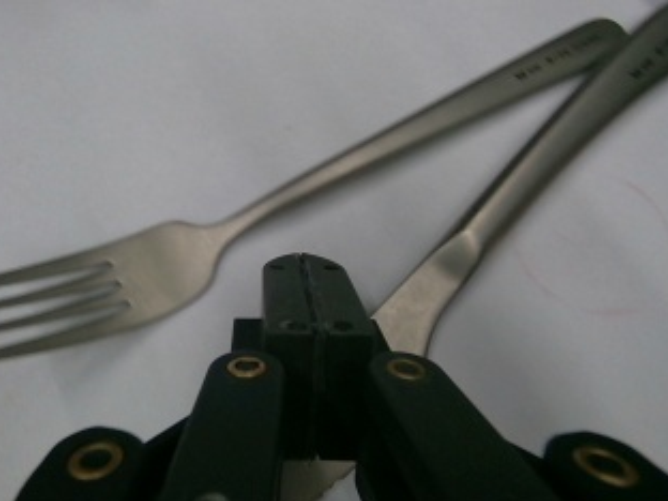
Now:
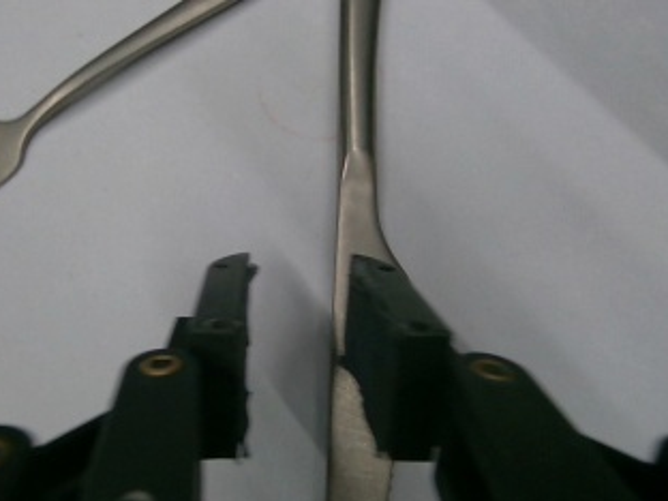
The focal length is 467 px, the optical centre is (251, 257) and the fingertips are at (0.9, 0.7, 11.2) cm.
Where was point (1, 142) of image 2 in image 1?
[188, 251]
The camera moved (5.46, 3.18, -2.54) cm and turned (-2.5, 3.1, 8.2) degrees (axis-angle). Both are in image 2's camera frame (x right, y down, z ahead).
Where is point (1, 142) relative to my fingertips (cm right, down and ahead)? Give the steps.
Same point in image 1: (188, 251)
Lens distortion: small
With the camera's turn undone = (188, 251) rotated by (2.5, -3.1, -8.2) degrees = (160, 241)
Disparity in x = 160 - 1 = 159 px
Pixels from centre = 160 - 251 = -91 px
Depth = (focal length * move right - pixels from centre * move ahead) / disparity = (467 * 5.46 - (-91) * (-2.54)) / 159 = (2549.82 - 231.14) / 159 = 2318.68 / 159 = 14.6 cm
Right of the camera = (x - centre x) * depth / focal length = (1 - 251) * 14.6 / 467 = -7.8 cm
Down from the camera = (y - centre y) * depth / focal length = (142 - 257) * 14.6 / 467 = -3.6 cm
From the fingertips = (right, down, depth) - fingertips = (-7.8, -3.6, 14.6) - (0.9, 0.7, 11.2) = (-8.7, -4.3, 3.4) cm
Would the fingertips close on that exact spot? no
